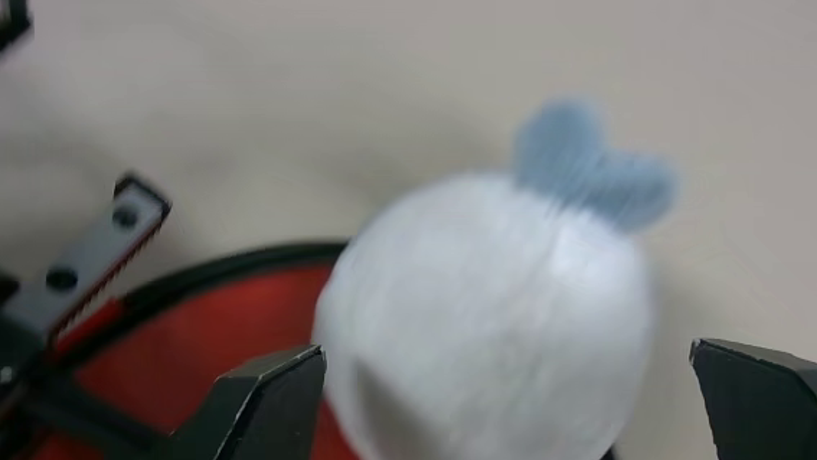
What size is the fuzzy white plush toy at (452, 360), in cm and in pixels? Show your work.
Physical size ≈ 6.9 cm
Opposite edges: (343, 429), (635, 245)
Apparent size = √((635 - 343)² + (429 - 245)²) = 345 px
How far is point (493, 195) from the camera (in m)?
0.106
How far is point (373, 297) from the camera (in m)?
0.104
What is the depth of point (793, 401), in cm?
7.5
